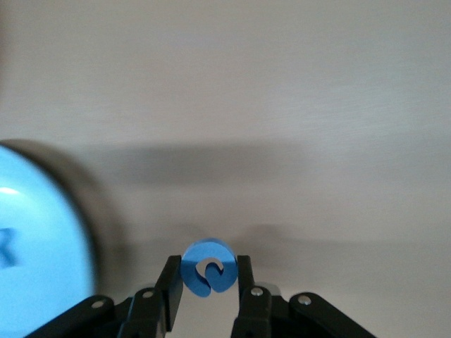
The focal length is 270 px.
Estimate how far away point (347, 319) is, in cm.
9.6
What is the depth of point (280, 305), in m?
0.114
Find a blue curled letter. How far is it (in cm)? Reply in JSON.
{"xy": [218, 279], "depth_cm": 14.4}
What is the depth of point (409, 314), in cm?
18.1
